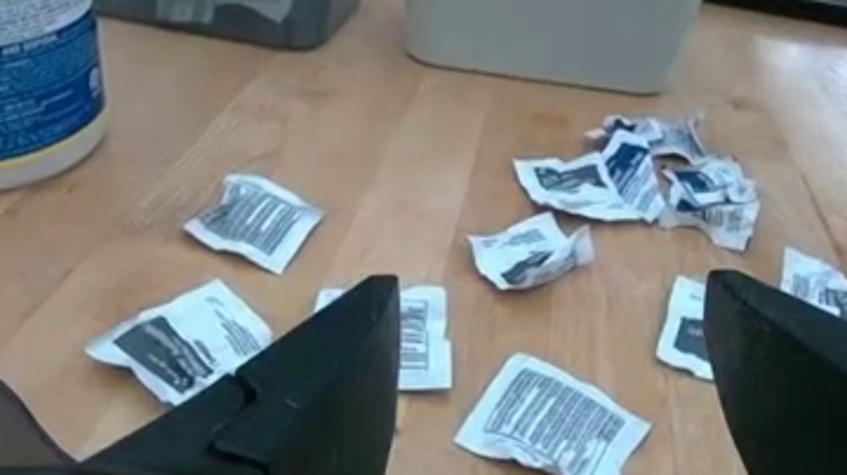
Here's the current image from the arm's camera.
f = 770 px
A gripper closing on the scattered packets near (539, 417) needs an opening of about 5.4 cm.
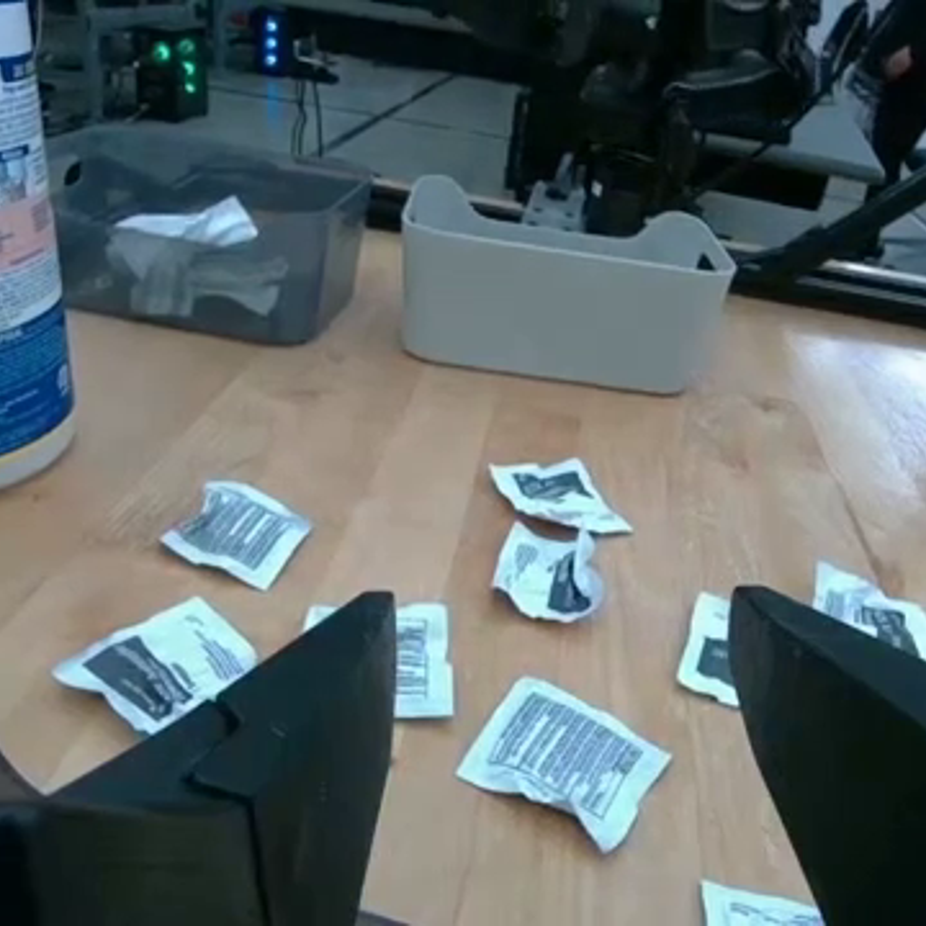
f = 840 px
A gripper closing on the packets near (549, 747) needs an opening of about 5.4 cm.
